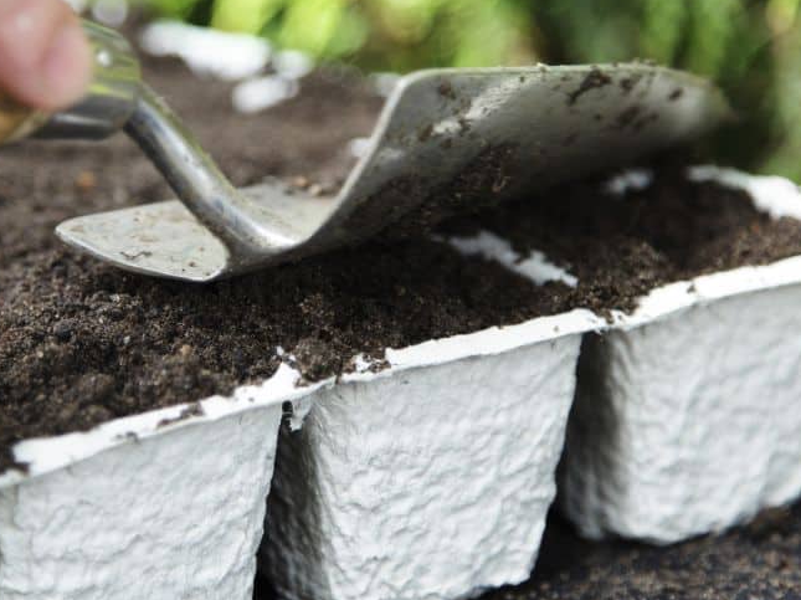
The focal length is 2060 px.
The distance between the lens and the molded pulp tray cell @ 724,380 is 0.39 meters.
In this image, the depth of the point at 478,348 is roughly 0.35 meters.
The direct distance between the molded pulp tray cell @ 724,380 and the trowel neck @ 203,181 works out to 0.11 meters.
In this image, the depth of the trowel neck is roughly 0.35 meters.
By my estimate, the point at 691,386 is 0.39 meters from the camera.
The 3D distance between the point at 691,386 and the metal trowel @ 289,224 comes to 0.08 meters.
The image puts the metal trowel at a depth of 0.37 meters.
